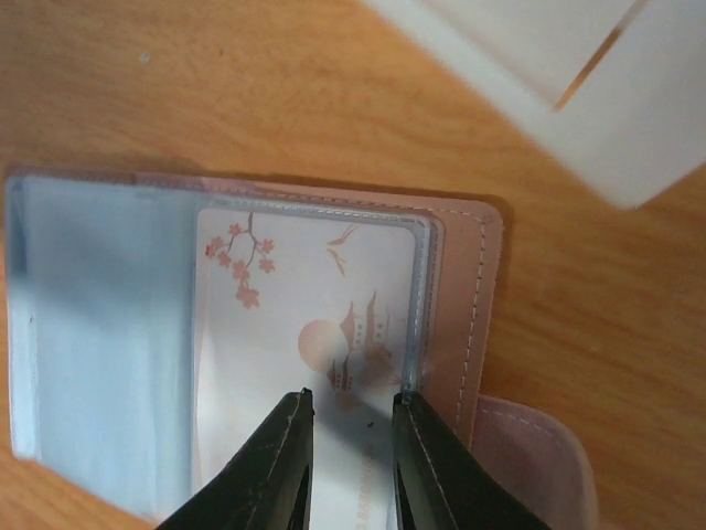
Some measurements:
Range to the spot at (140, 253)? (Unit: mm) 113
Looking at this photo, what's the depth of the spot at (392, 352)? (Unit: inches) 3.6
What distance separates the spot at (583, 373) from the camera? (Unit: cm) 8.5
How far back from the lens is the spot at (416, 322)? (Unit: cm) 8.9
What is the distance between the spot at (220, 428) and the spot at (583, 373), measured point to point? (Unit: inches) 3.4
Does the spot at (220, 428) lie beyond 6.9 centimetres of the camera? yes
